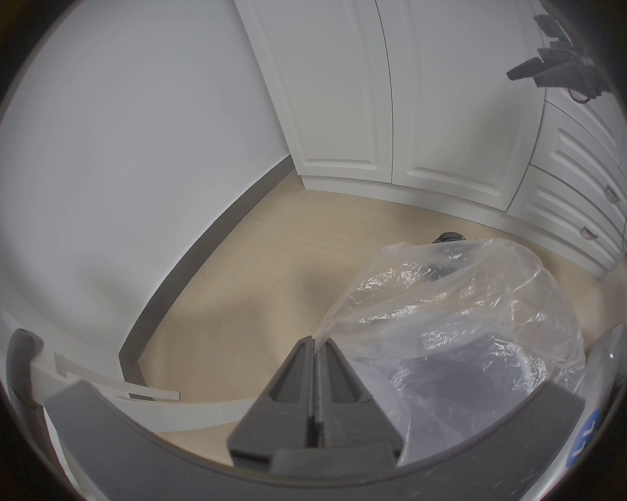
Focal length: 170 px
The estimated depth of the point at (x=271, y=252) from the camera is 577 mm.
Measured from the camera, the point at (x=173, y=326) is 471 mm away.
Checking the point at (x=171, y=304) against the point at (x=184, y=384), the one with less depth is the point at (x=184, y=384).
